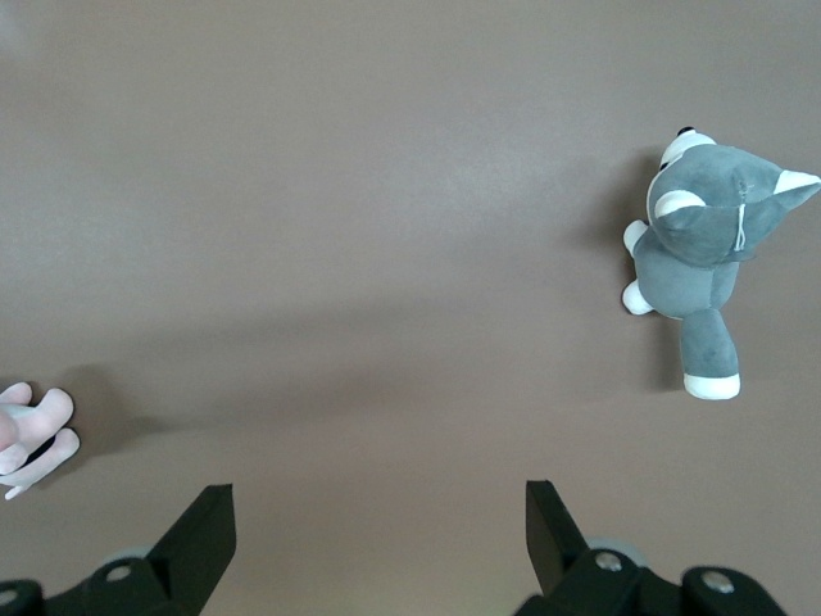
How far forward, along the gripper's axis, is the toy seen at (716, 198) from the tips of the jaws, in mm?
286 mm
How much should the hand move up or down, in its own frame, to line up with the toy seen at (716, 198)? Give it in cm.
12.6 cm up
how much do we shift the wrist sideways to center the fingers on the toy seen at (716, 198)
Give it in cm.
28.1 cm to the right
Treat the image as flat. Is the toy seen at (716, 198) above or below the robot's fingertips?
above
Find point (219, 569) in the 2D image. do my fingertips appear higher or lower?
higher
